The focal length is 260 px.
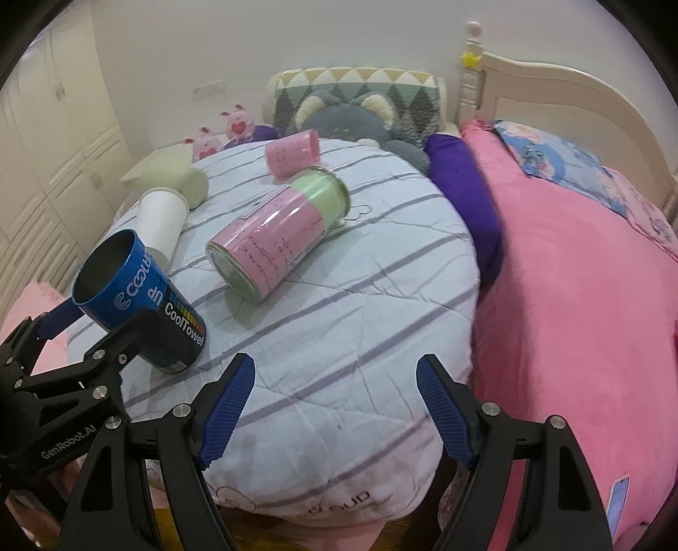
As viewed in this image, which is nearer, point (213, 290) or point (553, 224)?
point (213, 290)

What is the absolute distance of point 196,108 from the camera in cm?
107.1

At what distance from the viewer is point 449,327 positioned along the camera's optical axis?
193mm

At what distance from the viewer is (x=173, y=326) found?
157 millimetres

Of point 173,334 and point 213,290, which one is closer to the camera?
point 173,334

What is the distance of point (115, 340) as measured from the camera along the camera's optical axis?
90mm

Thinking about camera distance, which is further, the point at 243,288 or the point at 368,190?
the point at 368,190

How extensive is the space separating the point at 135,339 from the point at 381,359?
6.09 inches

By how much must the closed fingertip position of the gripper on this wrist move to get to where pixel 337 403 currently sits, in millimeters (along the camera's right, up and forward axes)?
(1, -38, 33)

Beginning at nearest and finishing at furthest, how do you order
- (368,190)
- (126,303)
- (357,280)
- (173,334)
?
(126,303) → (173,334) → (357,280) → (368,190)

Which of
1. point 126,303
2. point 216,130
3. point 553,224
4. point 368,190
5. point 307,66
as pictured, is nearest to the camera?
point 126,303

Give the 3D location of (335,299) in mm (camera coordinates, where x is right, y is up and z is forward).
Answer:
(1, -7, 213)

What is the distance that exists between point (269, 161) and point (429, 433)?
358mm

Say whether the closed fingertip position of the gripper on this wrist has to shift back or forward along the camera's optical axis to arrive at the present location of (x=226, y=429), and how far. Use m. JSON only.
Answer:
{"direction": "back", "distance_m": 0.050}

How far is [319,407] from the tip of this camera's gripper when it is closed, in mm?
53

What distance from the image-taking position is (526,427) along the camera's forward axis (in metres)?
0.061

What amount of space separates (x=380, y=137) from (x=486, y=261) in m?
0.540

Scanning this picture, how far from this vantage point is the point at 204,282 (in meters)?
0.238

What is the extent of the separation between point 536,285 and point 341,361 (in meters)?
0.433

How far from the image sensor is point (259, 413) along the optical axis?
0.523ft

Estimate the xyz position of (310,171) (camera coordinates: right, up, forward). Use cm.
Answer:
(-2.3, 11.2, 23.0)

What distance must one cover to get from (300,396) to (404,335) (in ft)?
0.288

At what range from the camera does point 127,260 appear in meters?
0.113

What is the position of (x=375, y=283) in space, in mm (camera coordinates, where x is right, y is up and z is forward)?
(34, 6, 220)

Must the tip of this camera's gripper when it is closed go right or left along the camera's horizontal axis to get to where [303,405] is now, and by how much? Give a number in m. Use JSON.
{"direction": "left", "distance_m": 0.022}

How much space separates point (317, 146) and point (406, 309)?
266 mm

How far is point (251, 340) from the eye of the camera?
196 mm
